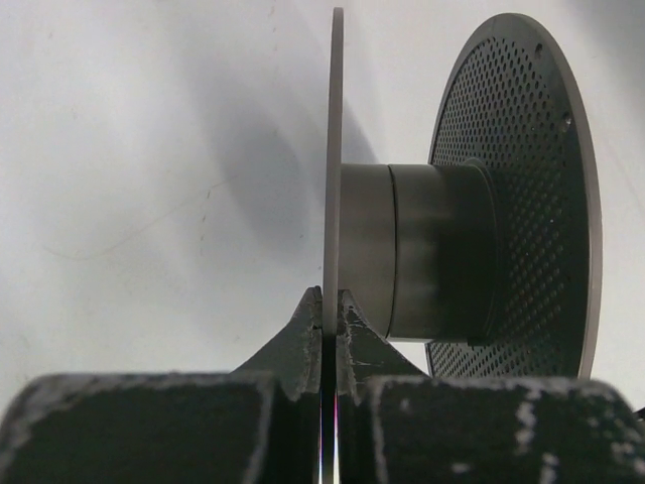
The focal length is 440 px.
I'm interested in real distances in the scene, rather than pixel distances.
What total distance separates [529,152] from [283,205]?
0.23 meters

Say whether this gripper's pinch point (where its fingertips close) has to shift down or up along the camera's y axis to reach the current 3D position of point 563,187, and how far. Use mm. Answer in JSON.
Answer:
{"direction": "up", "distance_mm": 35}

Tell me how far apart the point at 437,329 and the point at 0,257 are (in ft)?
1.16

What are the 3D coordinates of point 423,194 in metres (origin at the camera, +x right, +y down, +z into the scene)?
(0.040, -0.019, 0.170)

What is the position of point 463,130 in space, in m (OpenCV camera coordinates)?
(0.064, -0.050, 0.193)

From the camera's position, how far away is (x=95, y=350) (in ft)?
1.14

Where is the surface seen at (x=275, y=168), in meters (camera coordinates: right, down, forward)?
(-0.037, -0.058, 0.347)

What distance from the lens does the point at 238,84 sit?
0.35 metres

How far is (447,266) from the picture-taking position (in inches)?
6.42

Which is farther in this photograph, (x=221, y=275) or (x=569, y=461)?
(x=221, y=275)

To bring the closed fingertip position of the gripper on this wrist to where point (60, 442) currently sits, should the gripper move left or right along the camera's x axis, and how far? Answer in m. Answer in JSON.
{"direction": "left", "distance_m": 0.022}

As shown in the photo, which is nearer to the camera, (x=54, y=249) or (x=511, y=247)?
(x=511, y=247)

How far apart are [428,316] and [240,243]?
21.1 centimetres

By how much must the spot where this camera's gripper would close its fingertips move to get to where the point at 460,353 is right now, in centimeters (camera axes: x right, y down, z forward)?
(5.7, 2.9, 3.8)

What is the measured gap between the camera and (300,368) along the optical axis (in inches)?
3.12

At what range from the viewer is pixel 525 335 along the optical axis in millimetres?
137

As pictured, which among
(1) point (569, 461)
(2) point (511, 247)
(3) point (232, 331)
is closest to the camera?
(1) point (569, 461)

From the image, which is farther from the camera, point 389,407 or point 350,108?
point 350,108

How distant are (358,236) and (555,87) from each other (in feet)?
0.26

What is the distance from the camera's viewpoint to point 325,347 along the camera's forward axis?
9.5cm

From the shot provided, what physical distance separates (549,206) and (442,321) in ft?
0.20

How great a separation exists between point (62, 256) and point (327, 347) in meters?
0.33

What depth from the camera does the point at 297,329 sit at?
0.10 metres

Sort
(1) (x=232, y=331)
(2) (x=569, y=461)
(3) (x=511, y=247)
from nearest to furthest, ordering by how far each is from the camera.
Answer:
(2) (x=569, y=461) < (3) (x=511, y=247) < (1) (x=232, y=331)

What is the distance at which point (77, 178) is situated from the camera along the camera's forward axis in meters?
0.35

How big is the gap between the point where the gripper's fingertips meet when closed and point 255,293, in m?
0.21

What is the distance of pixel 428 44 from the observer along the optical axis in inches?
13.62
